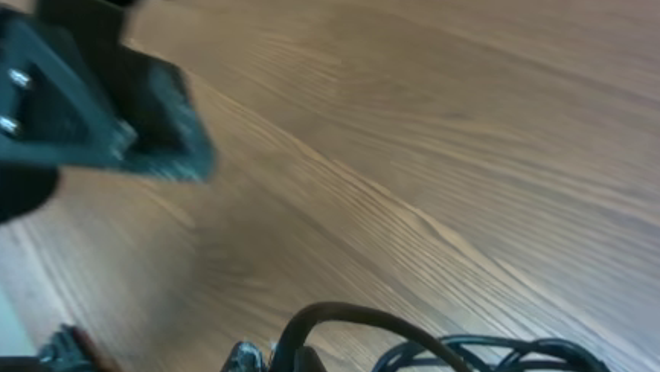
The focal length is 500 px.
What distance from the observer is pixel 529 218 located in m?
0.486

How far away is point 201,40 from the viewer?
788 millimetres

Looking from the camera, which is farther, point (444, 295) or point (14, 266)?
point (14, 266)

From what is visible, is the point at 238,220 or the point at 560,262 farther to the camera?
the point at 238,220

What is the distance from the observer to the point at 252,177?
62.4cm

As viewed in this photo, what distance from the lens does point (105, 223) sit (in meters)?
0.680

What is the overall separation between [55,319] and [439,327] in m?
0.500

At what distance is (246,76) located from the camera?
28.01 inches

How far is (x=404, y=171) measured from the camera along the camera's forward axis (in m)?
0.554

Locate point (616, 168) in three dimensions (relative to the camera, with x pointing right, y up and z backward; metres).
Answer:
(0.265, 0.016, -0.481)

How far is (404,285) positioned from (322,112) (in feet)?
0.820

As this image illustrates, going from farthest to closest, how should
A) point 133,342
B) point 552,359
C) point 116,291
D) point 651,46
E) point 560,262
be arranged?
point 116,291
point 133,342
point 651,46
point 560,262
point 552,359

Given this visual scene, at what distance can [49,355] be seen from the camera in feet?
1.919

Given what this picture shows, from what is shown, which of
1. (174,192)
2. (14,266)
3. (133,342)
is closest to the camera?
(133,342)

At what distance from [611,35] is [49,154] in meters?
0.556

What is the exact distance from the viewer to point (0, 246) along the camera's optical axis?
0.738m

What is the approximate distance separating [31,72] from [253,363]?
18.9 centimetres

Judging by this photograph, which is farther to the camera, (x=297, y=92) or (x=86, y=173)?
(x=86, y=173)

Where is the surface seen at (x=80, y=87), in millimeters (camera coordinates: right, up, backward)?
(-103, 40, -195)

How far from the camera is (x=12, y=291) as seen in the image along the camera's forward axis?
26.89 inches

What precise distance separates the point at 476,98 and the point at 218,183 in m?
0.330

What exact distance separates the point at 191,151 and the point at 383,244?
324 mm

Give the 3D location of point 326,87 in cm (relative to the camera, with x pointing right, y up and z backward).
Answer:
(-0.5, 12.8, -64.9)
